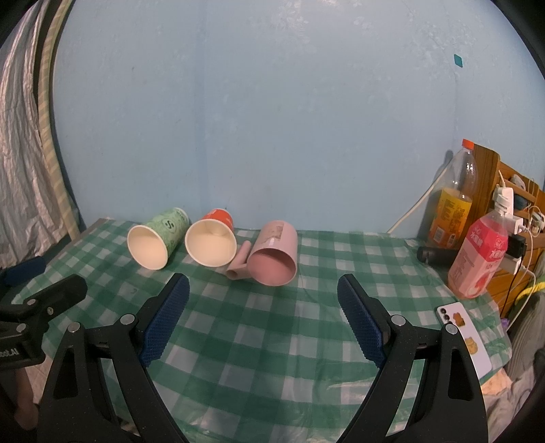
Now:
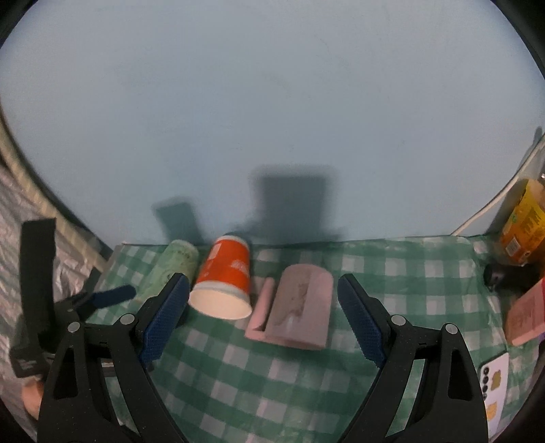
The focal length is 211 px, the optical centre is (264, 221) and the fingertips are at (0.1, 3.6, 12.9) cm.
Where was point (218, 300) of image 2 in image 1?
[204, 246]
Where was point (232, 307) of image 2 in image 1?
[215, 251]
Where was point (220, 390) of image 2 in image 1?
[196, 319]
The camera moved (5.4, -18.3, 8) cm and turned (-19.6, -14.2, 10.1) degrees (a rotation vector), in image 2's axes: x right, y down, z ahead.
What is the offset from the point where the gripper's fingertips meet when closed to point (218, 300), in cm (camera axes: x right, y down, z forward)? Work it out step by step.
Match in image 1: (204, 246)
Lens distortion: small
Corrected for the turn = (204, 246) rotated by (19.6, 14.2, -10.1) degrees = (256, 179)
Disparity in y = 179 − 300 = -121 px
Pixels from centre = 179 − 221 = -42 px
Depth = (focal length × move down − pixels from centre × move ahead) / disparity = (211 × (-18.3) − (-42) × 8) / (-121) = (-3861.3 − (-336)) / (-121) = -3525.3 / (-121) = 29.1 cm
Right of the camera ≈ -6.7 cm
Down from the camera ≈ 11.8 cm
Offset = (right, down, depth) − fingertips = (-6.7, 11.8, 29.1) − (0.1, 3.6, 12.9) = (-6.8, 8.2, 16.2) cm
Between the fingers? no
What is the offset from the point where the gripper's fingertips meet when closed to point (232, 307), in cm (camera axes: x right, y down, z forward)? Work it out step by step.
Match in image 1: (215, 251)
Lens distortion: small
Corrected for the turn = (215, 251) rotated by (19.6, 14.2, -10.1) degrees = (268, 182)
Disparity in y = 182 − 307 = -125 px
Pixels from centre = 182 − 221 = -39 px
Depth = (focal length × move down − pixels from centre × move ahead) / disparity = (211 × (-18.3) − (-39) × 8) / (-125) = (-3861.3 − (-312)) / (-125) = -3549.3 / (-125) = 28.4 cm
Right of the camera ≈ -4.5 cm
Down from the camera ≈ 12.5 cm
Offset = (right, down, depth) − fingertips = (-4.5, 12.5, 28.4) − (0.1, 3.6, 12.9) = (-4.6, 8.9, 15.5) cm
Between the fingers? no
